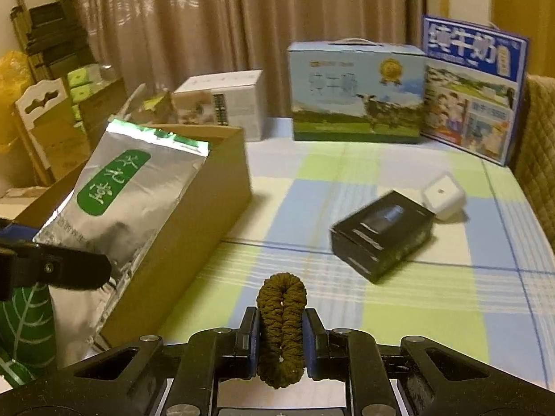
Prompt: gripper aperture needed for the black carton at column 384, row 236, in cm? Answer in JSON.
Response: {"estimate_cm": 9.0}

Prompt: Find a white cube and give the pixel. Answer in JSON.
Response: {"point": [444, 196]}

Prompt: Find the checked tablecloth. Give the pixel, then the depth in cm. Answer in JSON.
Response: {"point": [393, 307], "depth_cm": 36.3}

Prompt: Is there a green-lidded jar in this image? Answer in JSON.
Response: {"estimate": false}

